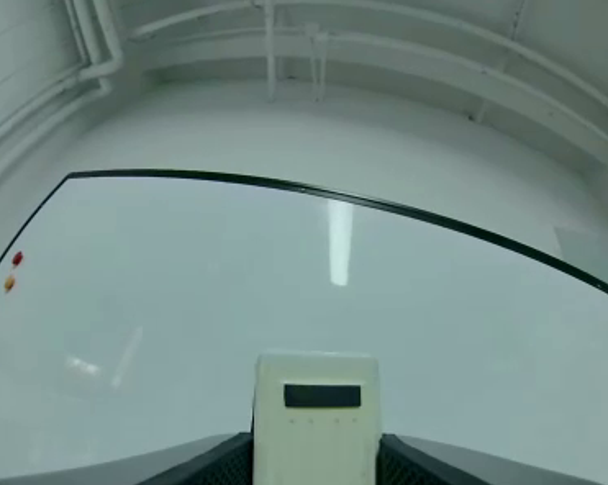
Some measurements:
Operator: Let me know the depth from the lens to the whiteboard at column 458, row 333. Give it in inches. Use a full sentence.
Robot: From the viewpoint of this photo, the whiteboard at column 458, row 333 is 8.0 in away.
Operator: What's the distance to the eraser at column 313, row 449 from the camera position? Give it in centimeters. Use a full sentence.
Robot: The camera is separated from the eraser at column 313, row 449 by 6.7 cm.
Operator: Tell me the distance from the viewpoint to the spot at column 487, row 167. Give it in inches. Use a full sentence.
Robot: The camera is separated from the spot at column 487, row 167 by 45.7 in.
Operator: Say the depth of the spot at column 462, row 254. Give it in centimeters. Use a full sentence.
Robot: The spot at column 462, row 254 lies at roughly 26.9 cm from the camera.
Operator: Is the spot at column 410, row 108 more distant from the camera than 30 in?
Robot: Yes
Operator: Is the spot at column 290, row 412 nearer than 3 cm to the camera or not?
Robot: No
